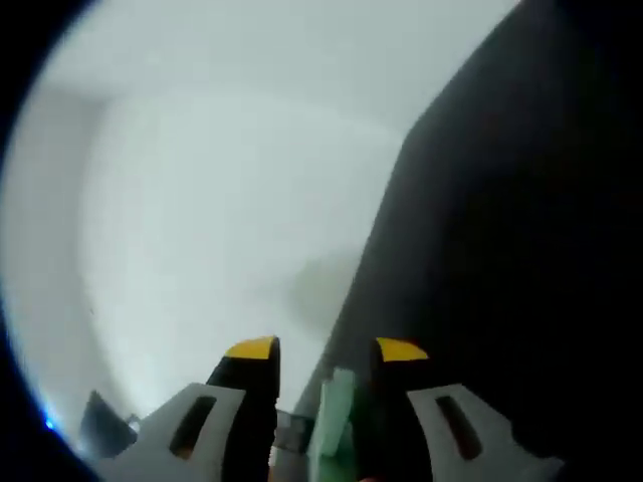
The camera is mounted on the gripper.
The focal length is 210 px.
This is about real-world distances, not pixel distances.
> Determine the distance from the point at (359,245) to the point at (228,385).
19 inches
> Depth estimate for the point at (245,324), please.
22 inches
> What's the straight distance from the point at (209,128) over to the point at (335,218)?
18 inches
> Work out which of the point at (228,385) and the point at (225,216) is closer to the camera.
The point at (228,385)
